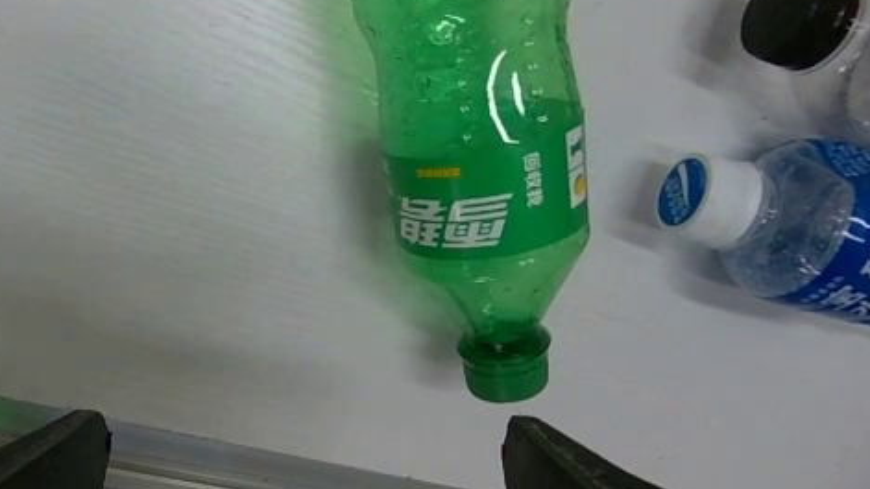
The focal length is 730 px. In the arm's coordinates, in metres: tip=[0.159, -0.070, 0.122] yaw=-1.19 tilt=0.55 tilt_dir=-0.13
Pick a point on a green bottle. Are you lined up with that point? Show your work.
Green bottle: pixel (481, 141)
Where the gripper would land: (219, 270)
Gap right in the picture: about 0.065 m
Gap up in the picture: about 0.048 m
Picture right, in the arm's axes = (cos(yaw), sin(yaw)) = (cos(-1.19), sin(-1.19)) = (0.372, -0.928)
Picture up, in the arm's axes = (-sin(yaw), cos(yaw)) = (0.928, 0.372)
Move = gap right * picture right + gap up * picture up = 0.065 * (0.372, -0.928) + 0.048 * (0.928, 0.372) = (0.069, -0.042) m
Target = tip + move = (0.159, -0.070) + (0.069, -0.042) = (0.228, -0.112) m
Length of the move = sqrt(0.069^2 + (-0.042)^2) = 0.081 m
Lined up (within 0.02 m)? 0.081 >= 0.02, so no
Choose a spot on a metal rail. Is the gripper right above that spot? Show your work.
Metal rail: pixel (307, 480)
Where the gripper would land: (219, 270)
Gap right in the picture: about 0.031 m
Gap up in the picture: about -0.094 m
Picture right, in the arm's axes = (cos(yaw), sin(yaw)) = (cos(-1.19), sin(-1.19)) = (0.372, -0.928)
Picture up, in the arm's axes = (-sin(yaw), cos(yaw)) = (0.928, 0.372)
Move = gap right * picture right + gap up * picture up = 0.031 * (0.372, -0.928) + (-0.094) * (0.928, 0.372) = (-0.076, -0.064) m
Target = tip + move = (0.159, -0.070) + (-0.076, -0.064) = (0.083, -0.134) m
Length of the move = sqrt((-0.076)^2 + (-0.064)^2) = 0.099 m
Lined up (within 0.02 m)? 0.099 >= 0.02, so no
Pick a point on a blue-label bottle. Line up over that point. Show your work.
Blue-label bottle: pixel (833, 240)
Where the gripper would land: (219, 270)
Gap right in the picture: about 0.201 m
Gap up in the picture: about 0.011 m
Picture right, in the arm's axes = (cos(yaw), sin(yaw)) = (cos(-1.19), sin(-1.19)) = (0.372, -0.928)
Picture up, in the arm's axes = (-sin(yaw), cos(yaw)) = (0.928, 0.372)
Move = gap right * picture right + gap up * picture up = 0.201 * (0.372, -0.928) + 0.011 * (0.928, 0.372) = (0.085, -0.182) m
Target = tip + move = (0.159, -0.070) + (0.085, -0.182) = (0.244, -0.252) m
Length of the move = sqrt(0.085^2 + (-0.182)^2) = 0.201 m
Lined up to begin with (within 0.02 m)? 0.201 >= 0.02, so no
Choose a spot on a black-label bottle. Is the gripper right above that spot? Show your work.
Black-label bottle: pixel (841, 28)
Where the gripper would land: (219, 270)
Gap right in the picture: about 0.194 m
Gap up in the picture: about 0.078 m
Picture right, in the arm's axes = (cos(yaw), sin(yaw)) = (cos(-1.19), sin(-1.19)) = (0.372, -0.928)
Picture up, in the arm's axes = (-sin(yaw), cos(yaw)) = (0.928, 0.372)
Move = gap right * picture right + gap up * picture up = 0.194 * (0.372, -0.928) + 0.078 * (0.928, 0.372) = (0.145, -0.151) m
Target = tip + move = (0.159, -0.070) + (0.145, -0.151) = (0.304, -0.221) m
Length of the move = sqrt(0.145^2 + (-0.151)^2) = 0.209 m
Lined up (within 0.02 m)? 0.209 >= 0.02, so no
